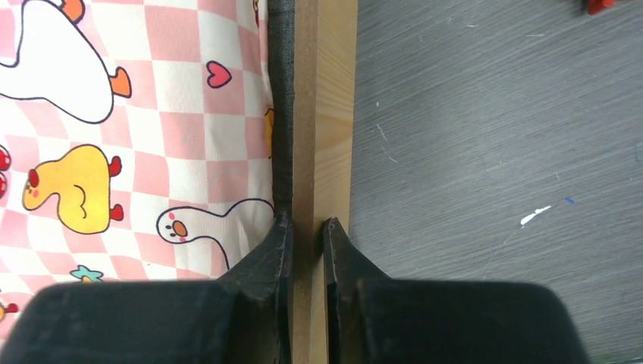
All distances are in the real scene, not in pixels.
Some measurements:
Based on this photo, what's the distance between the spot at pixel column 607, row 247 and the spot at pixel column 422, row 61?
22.1 cm

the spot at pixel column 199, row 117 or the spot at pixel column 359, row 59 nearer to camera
The spot at pixel column 199, row 117

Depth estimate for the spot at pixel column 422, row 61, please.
27.5 cm

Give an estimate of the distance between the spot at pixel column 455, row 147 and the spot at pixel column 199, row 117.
21.2 cm

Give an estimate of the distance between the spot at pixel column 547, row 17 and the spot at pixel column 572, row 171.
12.4 cm

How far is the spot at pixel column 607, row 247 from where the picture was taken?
27.3 cm

